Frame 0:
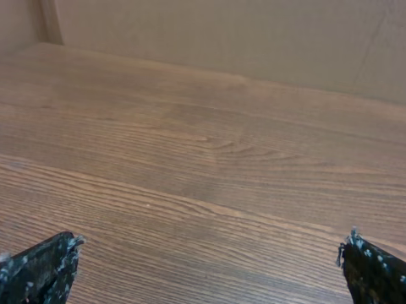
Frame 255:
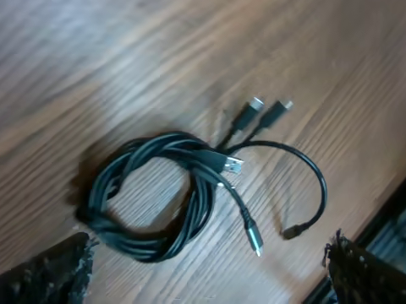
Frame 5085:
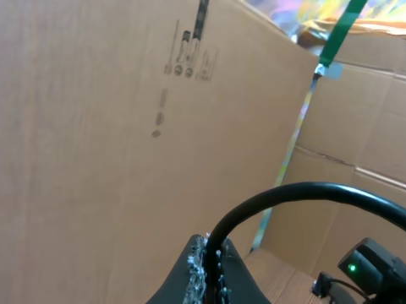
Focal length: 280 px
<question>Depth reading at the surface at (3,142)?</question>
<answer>270 millimeters.</answer>
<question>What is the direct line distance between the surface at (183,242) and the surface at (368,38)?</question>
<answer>807 millimeters.</answer>
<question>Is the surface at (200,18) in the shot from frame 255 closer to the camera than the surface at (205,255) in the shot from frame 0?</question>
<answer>Yep.</answer>
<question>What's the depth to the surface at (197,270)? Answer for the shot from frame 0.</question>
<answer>248 millimeters.</answer>
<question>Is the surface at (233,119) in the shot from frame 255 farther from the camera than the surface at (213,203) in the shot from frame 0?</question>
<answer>Nope.</answer>
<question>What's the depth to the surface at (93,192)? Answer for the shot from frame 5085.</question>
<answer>374 millimeters.</answer>
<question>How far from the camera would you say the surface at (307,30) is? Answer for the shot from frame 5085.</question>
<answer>921 millimeters.</answer>
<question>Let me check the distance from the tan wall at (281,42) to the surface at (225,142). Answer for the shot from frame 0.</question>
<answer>277 millimeters.</answer>
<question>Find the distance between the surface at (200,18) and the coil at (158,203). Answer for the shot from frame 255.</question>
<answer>157 millimeters.</answer>
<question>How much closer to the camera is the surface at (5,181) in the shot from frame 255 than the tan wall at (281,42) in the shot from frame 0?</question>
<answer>349 millimeters.</answer>
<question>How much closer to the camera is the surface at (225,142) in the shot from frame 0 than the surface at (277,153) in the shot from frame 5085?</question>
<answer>478 millimeters.</answer>
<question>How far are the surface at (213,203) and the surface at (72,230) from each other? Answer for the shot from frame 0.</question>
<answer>147 millimeters.</answer>
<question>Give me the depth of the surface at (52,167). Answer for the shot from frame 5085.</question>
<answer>316 millimeters.</answer>
